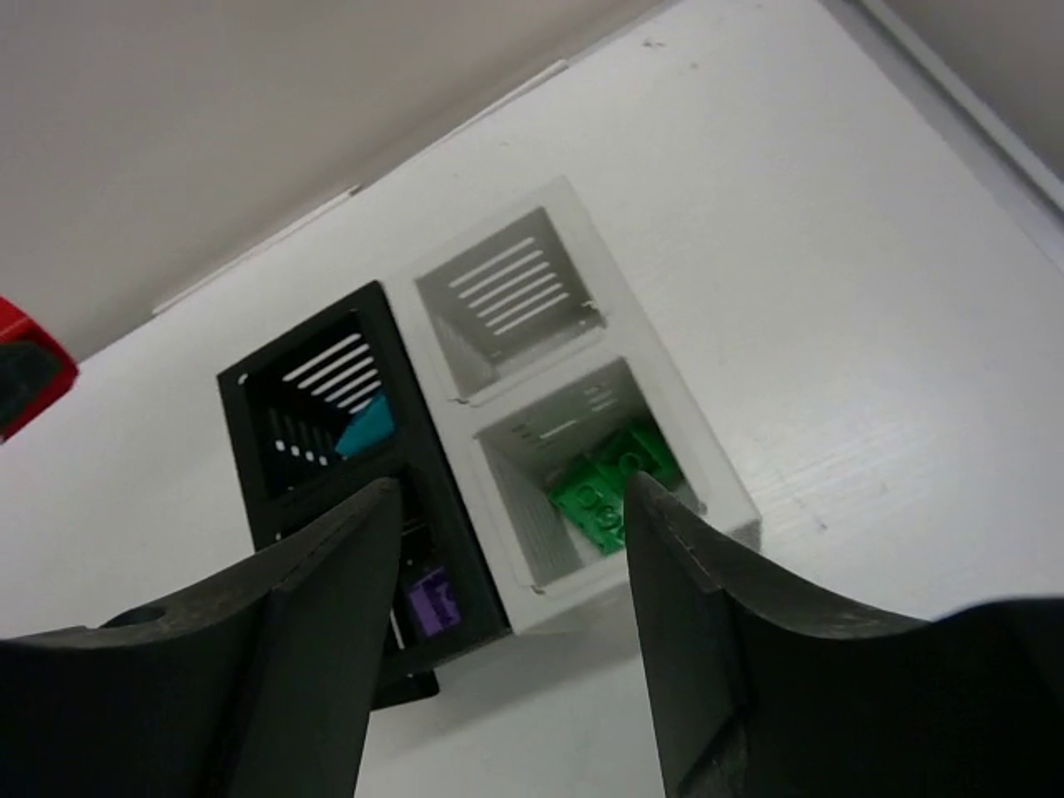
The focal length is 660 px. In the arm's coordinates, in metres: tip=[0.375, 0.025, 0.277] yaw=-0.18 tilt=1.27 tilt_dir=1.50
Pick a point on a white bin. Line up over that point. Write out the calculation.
White bin: pixel (507, 291)
Spot straight below the gripper: (679, 593)
Error right in the image ≈ -0.069 m
Error up in the image ≈ 0.159 m
Image right, in the arm's axes = (cos(yaw), sin(yaw)) = (cos(-0.18), sin(-0.18)) = (0.984, -0.179)
Image up, in the arm's axes = (-sin(yaw), cos(yaw)) = (0.179, 0.984)
Move = error right × image right + error up × image up = -0.069 × (0.984, -0.179) + 0.159 × (0.179, 0.984) = (-0.039, 0.169) m
New position = tip + move = (0.375, 0.025) + (-0.039, 0.169) = (0.336, 0.194) m
Length of the move = √((-0.039)² + 0.169²) = 0.173 m
Already lined up (within 0.02 m)? 0.173 ≥ 0.02, so no
